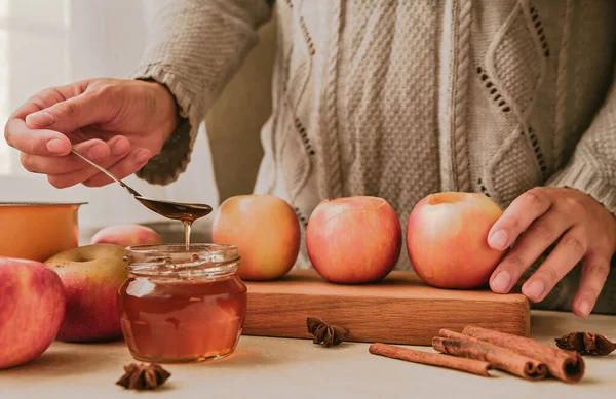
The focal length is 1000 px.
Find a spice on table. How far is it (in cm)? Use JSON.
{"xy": [431, 358], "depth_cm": 65.0}
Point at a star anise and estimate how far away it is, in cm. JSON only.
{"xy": [143, 376], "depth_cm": 60.0}
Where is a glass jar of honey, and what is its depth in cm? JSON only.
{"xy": [182, 303], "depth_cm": 63.4}
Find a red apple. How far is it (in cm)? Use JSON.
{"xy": [453, 239], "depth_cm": 74.5}
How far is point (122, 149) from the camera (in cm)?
80.9
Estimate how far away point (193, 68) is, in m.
0.938
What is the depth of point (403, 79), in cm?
92.0
